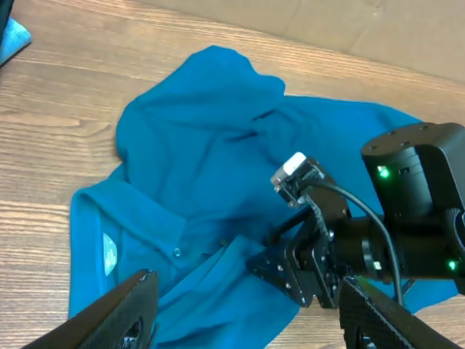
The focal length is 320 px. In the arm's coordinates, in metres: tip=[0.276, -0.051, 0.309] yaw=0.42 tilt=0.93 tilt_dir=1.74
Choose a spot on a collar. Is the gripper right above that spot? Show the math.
Collar: at (97, 218)
Going straight down, the gripper lands at: (165, 312)
Gap right in the image ≈ -0.091 m
Gap up in the image ≈ 0.100 m
Image right, in the arm's axes = (cos(yaw), sin(yaw)) = (cos(0.42), sin(0.42)) = (0.913, 0.408)
Image up, in the arm's axes = (-sin(yaw), cos(yaw)) = (-0.408, 0.913)
Move = gap right × image right + gap up × image up = -0.091 × (0.913, 0.408) + 0.100 × (-0.408, 0.913) = (-0.124, 0.054) m
Target = tip + move = (0.276, -0.051) + (-0.124, 0.054) = (0.152, 0.003) m
Distance to move = √((-0.124)² + 0.054²) = 0.135 m
Lined up (within 0.02 m)? 0.135 ≥ 0.02, so no
